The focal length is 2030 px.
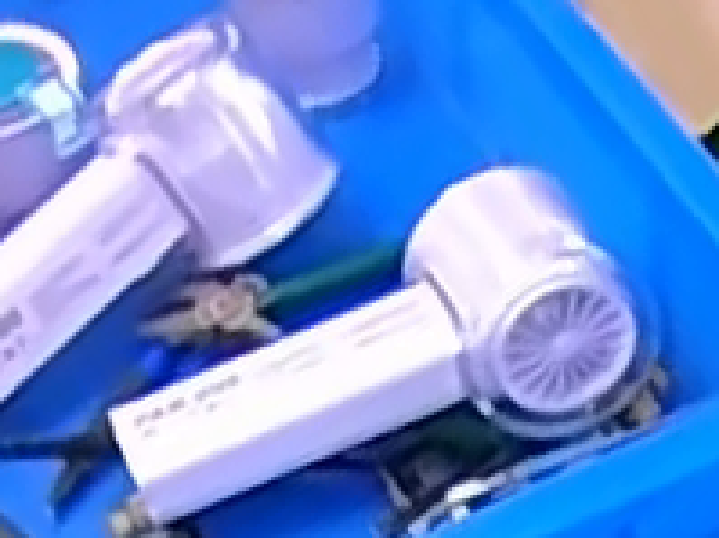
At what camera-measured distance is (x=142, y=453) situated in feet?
1.817

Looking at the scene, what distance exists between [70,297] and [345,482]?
0.102 metres

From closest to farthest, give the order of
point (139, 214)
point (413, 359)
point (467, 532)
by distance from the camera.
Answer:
point (467, 532), point (413, 359), point (139, 214)

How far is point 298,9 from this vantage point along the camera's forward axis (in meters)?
0.676

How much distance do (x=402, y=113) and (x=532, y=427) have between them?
0.559 feet

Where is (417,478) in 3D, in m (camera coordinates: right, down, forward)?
(0.017, 0.060, 0.578)

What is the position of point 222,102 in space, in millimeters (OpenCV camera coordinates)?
(-41, -50, 608)

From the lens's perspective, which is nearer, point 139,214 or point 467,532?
point 467,532

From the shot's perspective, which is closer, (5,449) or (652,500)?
(652,500)

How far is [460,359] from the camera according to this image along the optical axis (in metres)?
0.550

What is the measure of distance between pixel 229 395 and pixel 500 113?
209 millimetres

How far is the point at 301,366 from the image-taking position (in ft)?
1.838

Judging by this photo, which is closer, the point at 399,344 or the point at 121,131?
the point at 399,344

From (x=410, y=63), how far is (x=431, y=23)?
0.62 inches

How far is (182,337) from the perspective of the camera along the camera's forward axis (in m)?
0.618

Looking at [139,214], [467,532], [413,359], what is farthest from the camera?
[139,214]

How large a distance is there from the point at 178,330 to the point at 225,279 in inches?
0.83

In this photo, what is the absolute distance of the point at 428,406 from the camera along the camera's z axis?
55.7 centimetres

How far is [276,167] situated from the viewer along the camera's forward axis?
62.3 centimetres

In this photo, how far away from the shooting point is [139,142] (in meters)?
0.605

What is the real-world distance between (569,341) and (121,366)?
0.145 metres

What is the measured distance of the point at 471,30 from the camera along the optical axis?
0.709 metres

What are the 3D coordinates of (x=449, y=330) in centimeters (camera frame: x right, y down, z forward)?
(2.4, 1.7, 54.7)
